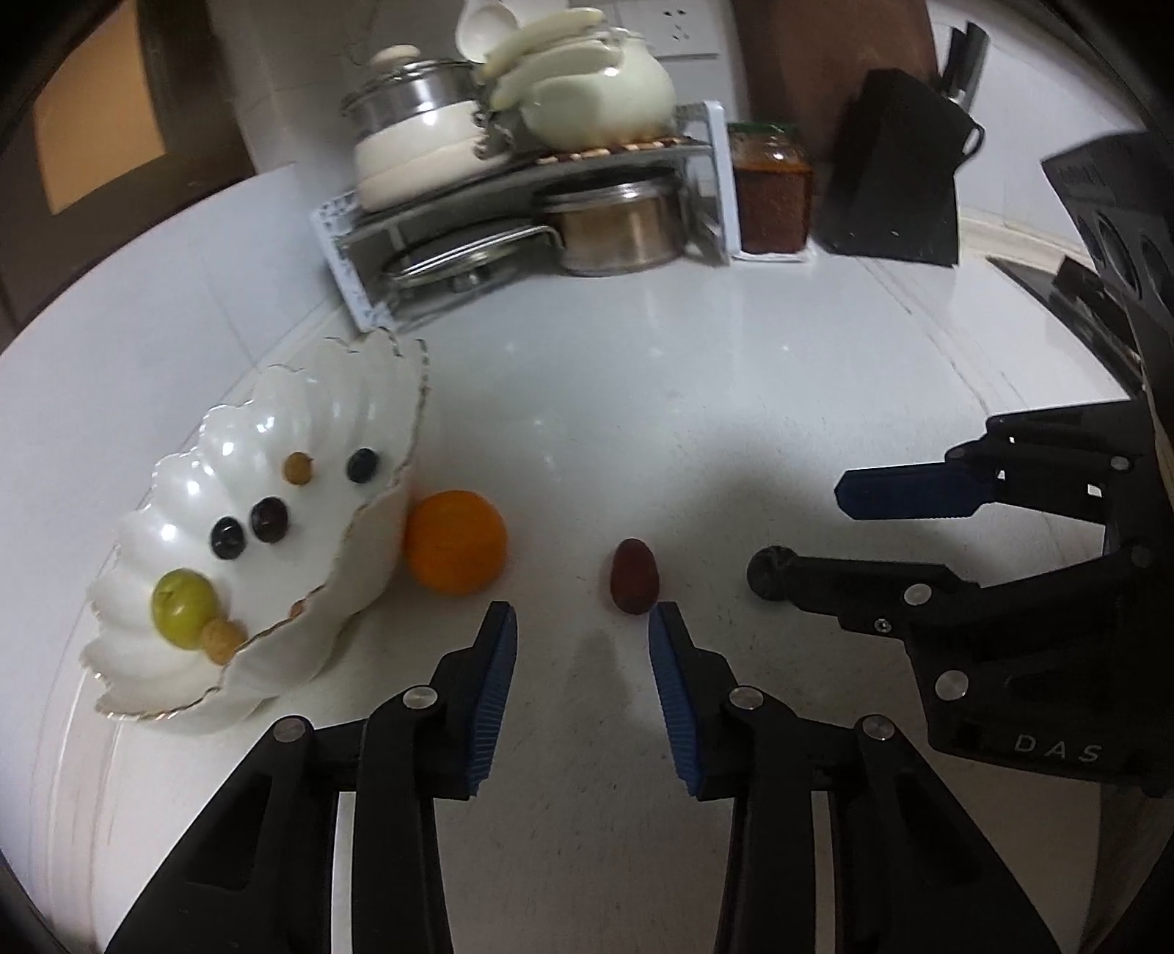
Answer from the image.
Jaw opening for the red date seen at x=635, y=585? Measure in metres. roughly 0.020 metres
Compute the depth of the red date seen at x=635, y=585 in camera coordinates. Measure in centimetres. roughly 16.7 centimetres
